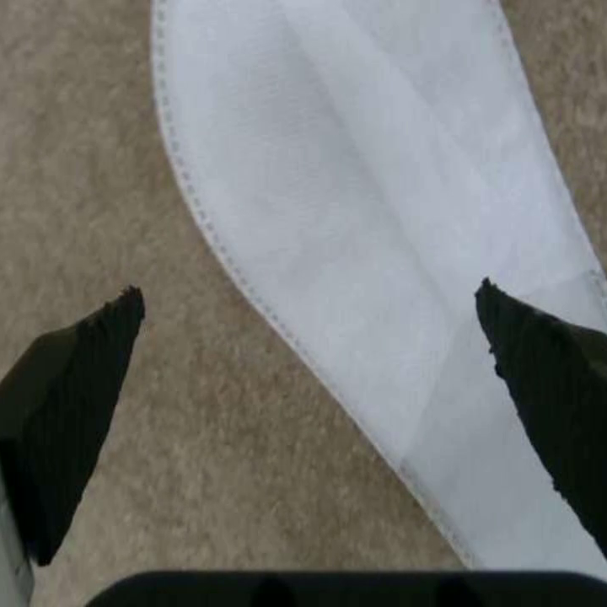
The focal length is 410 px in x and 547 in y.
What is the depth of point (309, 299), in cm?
15.4
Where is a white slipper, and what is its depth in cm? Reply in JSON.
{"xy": [361, 154], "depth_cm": 14.2}
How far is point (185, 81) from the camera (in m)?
0.141
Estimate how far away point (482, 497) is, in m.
0.166
